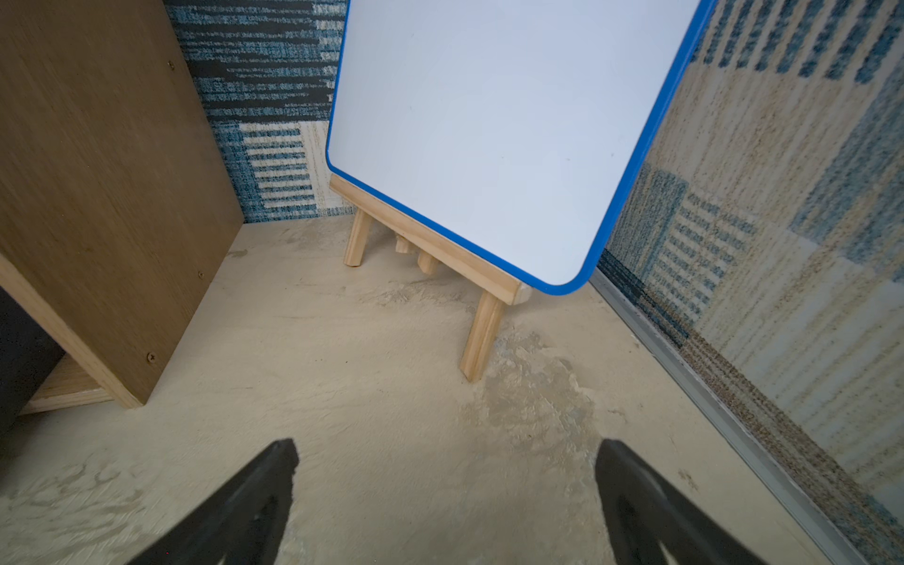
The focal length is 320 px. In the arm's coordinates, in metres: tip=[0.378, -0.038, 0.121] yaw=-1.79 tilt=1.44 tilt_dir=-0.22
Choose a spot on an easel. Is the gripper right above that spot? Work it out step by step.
Easel: at (489, 136)
Where the gripper would land: below the picture
Gap right in the picture ≈ 0.026 m
Gap up in the picture ≈ 0.171 m
Picture right, in the arm's axes = (cos(yaw), sin(yaw)) = (cos(-1.79), sin(-1.79)) = (-0.217, -0.976)
Picture up, in the arm's axes = (-sin(yaw), cos(yaw)) = (0.976, -0.217)
Move = gap right * picture right + gap up * picture up = 0.026 * (-0.217, -0.976) + 0.171 * (0.976, -0.217) = (0.161, -0.062) m
Target = tip + move = (0.378, -0.038) + (0.161, -0.062) = (0.539, -0.100) m
Distance to move = sqrt(0.161^2 + (-0.062)^2) = 0.173 m
Lined up (within 0.02 m)? 0.173 >= 0.02, so no
